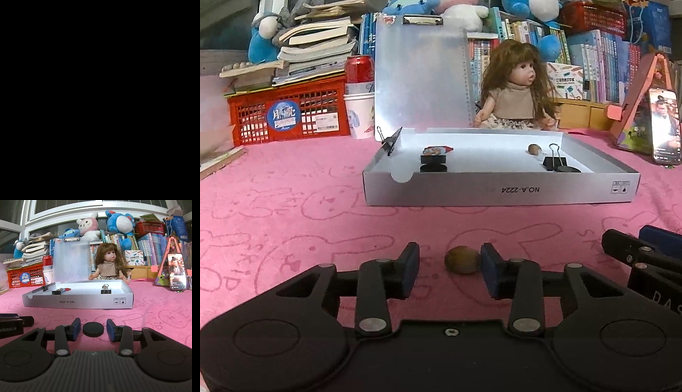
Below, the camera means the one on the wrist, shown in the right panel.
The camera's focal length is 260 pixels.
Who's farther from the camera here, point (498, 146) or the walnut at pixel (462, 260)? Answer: point (498, 146)
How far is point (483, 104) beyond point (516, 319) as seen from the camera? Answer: ~540 mm
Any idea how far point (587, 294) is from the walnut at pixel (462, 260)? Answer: ~104 mm
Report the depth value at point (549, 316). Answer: ~130 mm
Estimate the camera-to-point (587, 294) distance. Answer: ~68 mm
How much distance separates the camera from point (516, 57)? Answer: ~490 mm
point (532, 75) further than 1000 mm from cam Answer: no
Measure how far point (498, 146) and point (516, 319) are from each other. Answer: ~409 mm
